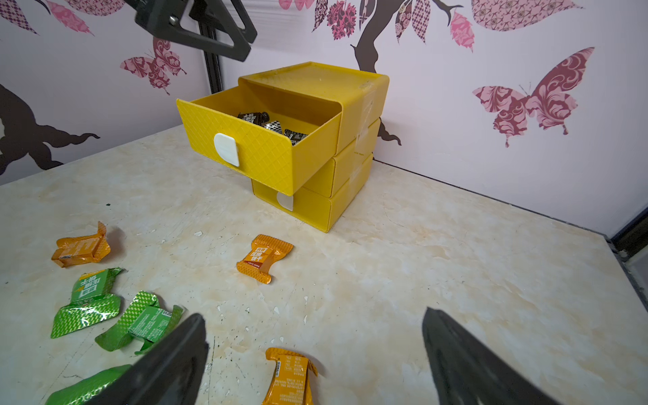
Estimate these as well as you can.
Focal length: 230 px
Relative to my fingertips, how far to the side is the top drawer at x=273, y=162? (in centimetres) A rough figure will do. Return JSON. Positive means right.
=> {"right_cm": -5}
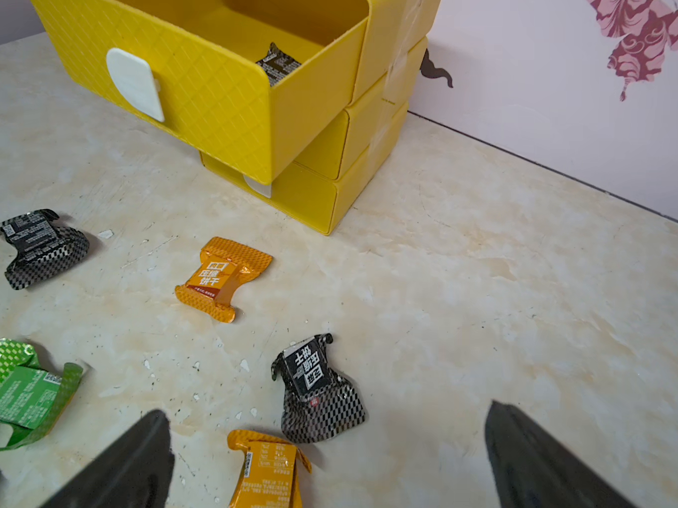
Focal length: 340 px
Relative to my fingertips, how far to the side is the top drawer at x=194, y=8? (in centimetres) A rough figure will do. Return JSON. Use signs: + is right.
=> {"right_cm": -13}
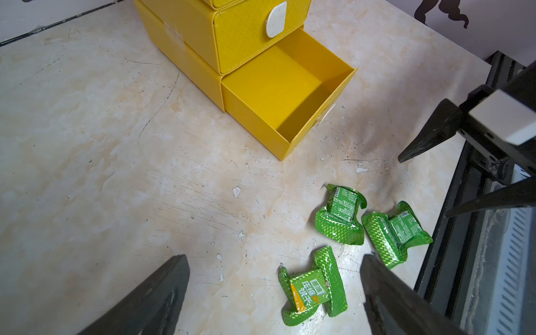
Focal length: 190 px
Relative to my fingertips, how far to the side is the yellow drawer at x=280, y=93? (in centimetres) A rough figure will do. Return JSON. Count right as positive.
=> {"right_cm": 2}
